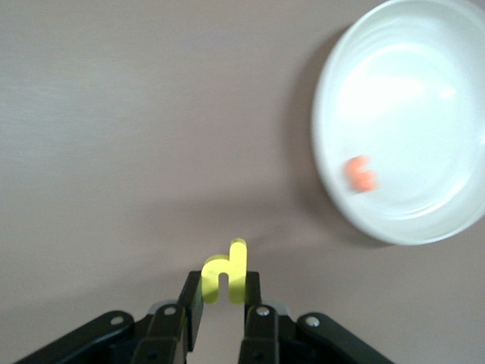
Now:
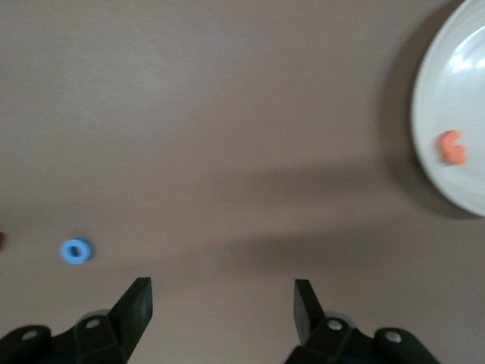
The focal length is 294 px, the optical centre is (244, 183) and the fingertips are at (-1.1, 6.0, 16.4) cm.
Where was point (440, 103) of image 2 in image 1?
[344, 129]
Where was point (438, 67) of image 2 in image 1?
[336, 93]
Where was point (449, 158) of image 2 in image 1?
[360, 185]
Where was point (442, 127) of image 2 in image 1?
[349, 153]
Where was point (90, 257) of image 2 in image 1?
out of view
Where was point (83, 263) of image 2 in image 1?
out of view
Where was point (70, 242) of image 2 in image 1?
out of view
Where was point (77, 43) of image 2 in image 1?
out of view
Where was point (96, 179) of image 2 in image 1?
out of view
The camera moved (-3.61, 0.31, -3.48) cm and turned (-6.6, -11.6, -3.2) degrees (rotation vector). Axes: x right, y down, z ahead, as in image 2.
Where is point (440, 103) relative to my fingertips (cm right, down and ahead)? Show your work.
Same point in image 1: (344, 129)
Lens distortion: small, but the parallax is too slight for a reliable depth
Depth ~ 24.7 cm
Right of the camera ~ 16.7 cm
Down from the camera ~ -6.8 cm
Offset = (right, down, depth) - fingertips = (16.7, -6.8, 24.7) - (-1.1, 6.0, 16.4) = (17.8, -12.8, 8.3) cm
Between the fingers? no
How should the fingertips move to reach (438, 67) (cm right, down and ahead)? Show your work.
Same point in image 1: (336, 93)
Lens distortion: small, but the parallax is too slight for a reliable depth
Depth ~ 23.7 cm
Right of the camera ~ 15.8 cm
Down from the camera ~ -9.4 cm
Offset = (right, down, depth) - fingertips = (15.8, -9.4, 23.7) - (-1.1, 6.0, 16.4) = (16.9, -15.4, 7.3) cm
Between the fingers? no
